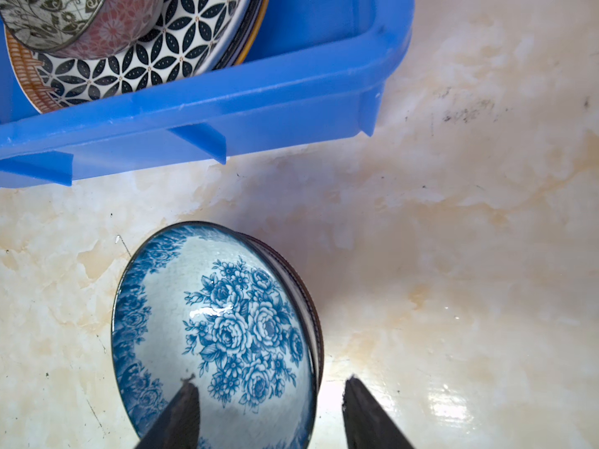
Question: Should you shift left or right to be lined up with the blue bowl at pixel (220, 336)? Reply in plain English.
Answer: It's left for the blue bowl at pixel (220, 336).

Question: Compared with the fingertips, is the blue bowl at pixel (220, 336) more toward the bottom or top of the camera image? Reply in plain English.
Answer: The blue bowl at pixel (220, 336) is nearer the top of the camera image than the fingertips.

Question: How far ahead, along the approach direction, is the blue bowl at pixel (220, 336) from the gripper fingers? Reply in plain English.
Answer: Something like 68 mm.

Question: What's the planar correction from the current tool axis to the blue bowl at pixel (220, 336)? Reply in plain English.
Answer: Go 29 mm left and 43 mm down.

